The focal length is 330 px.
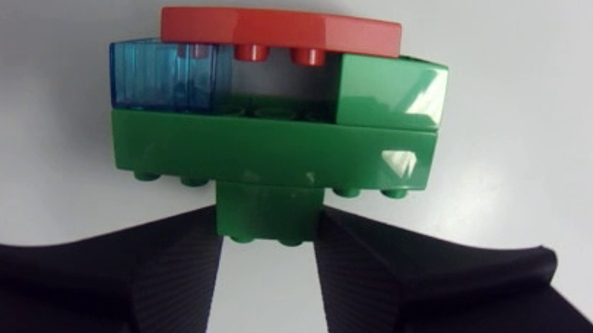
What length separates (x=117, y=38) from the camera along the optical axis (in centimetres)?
11.6

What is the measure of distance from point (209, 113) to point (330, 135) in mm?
35

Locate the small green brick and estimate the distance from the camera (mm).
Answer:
[268,212], 101 mm

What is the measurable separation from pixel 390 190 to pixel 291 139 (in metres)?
0.036

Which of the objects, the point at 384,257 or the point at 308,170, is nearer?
the point at 384,257

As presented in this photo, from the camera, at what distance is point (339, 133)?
9.1cm

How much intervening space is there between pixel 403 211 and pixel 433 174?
0.062ft

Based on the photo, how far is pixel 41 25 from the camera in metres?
0.113

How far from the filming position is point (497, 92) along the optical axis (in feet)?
0.387

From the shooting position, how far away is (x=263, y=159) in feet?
0.308

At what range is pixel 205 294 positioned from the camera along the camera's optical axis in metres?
0.091

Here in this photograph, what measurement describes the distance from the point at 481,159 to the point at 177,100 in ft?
0.391

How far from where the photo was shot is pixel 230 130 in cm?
9.1

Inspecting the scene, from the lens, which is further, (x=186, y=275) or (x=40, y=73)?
(x=40, y=73)

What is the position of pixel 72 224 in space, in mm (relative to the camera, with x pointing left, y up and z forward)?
(111, -33, 139)

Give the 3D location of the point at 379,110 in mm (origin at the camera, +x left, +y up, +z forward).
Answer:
(-23, 15, 89)

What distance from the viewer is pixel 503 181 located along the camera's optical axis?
12.7cm

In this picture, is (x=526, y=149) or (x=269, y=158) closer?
(x=269, y=158)
